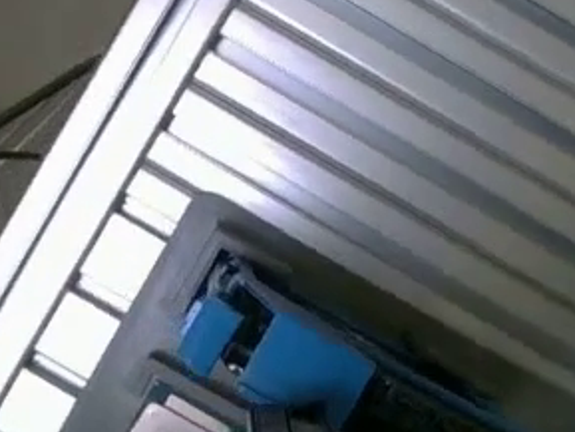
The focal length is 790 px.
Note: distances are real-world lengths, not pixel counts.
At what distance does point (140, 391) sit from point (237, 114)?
0.127 m

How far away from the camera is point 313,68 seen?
34.6cm

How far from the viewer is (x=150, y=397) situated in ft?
1.080

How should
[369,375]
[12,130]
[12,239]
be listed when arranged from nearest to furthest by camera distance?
[369,375], [12,239], [12,130]

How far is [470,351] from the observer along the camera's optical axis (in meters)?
0.356

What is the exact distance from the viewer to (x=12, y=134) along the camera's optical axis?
1094mm

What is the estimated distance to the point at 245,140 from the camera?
1.130 feet

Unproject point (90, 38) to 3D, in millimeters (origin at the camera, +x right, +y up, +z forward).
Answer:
(-284, 256, 1112)

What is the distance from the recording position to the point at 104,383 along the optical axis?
33.6cm

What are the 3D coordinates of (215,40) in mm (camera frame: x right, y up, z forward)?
(-32, 77, 345)

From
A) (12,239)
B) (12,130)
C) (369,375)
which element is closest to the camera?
(369,375)

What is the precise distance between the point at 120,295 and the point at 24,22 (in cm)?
87.6

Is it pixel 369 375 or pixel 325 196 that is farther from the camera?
pixel 325 196

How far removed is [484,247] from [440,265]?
0.84 inches

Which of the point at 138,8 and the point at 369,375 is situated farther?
the point at 138,8

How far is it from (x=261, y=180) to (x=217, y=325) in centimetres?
14.6

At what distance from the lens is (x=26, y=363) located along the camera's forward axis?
342mm

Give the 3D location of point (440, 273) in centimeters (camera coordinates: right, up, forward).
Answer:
(6.6, -2.5, 34.9)

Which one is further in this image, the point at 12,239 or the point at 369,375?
the point at 12,239

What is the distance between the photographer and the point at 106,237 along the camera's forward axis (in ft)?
1.129

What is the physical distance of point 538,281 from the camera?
35.8 centimetres

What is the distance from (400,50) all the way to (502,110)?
51 mm

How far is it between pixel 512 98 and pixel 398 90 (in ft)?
0.165
